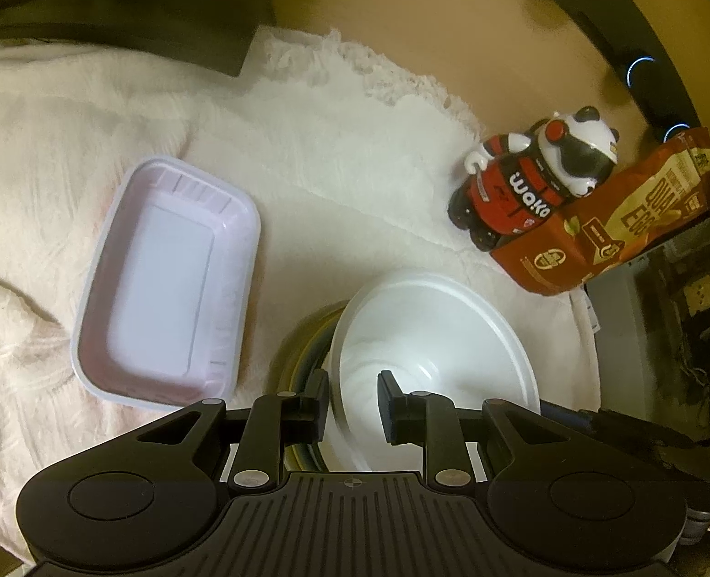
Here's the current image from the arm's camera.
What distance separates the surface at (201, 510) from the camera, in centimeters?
roughly 4.8 cm
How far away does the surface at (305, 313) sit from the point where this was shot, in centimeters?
roughly 29.7 cm
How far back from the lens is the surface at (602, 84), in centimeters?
roughly 29.5 cm
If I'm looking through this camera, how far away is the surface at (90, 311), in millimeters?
roughly 171 mm
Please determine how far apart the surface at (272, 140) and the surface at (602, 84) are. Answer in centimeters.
roughly 41.5 cm
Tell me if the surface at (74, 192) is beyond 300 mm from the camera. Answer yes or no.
no
